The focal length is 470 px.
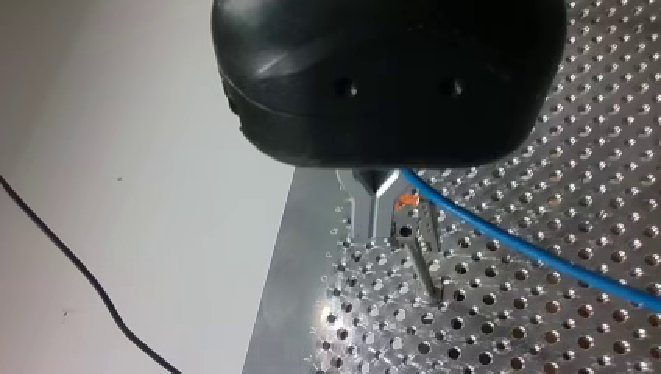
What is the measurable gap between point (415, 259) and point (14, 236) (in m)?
0.437

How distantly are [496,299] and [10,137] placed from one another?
560 mm

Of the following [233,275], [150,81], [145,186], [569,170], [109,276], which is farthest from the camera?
[150,81]

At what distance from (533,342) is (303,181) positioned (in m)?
0.219

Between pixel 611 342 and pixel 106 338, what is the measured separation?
1.276ft

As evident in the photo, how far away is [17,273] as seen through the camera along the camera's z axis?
0.470 m

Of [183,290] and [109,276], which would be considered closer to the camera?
[183,290]

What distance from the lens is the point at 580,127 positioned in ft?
1.207

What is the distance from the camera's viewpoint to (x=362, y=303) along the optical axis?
0.357 metres

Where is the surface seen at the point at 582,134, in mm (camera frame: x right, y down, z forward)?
(190, -48, 366)

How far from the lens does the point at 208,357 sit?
374mm

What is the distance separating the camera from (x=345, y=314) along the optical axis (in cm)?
35.6

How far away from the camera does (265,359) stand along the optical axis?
35.9cm

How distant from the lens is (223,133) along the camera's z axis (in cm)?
48.5

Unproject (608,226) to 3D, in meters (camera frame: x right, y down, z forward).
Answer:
(0.191, 0.021, 0.332)

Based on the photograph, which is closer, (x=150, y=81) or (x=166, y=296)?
(x=166, y=296)

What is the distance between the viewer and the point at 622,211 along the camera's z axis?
33.4 cm

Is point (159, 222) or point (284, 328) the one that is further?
point (159, 222)

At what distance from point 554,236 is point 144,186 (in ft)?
1.235

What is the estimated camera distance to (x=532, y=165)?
366 millimetres

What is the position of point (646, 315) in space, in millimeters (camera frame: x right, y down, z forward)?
(199, 76, 304)

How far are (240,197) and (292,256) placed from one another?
87 mm

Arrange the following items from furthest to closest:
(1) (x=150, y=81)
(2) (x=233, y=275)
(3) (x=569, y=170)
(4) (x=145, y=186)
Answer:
(1) (x=150, y=81), (4) (x=145, y=186), (2) (x=233, y=275), (3) (x=569, y=170)
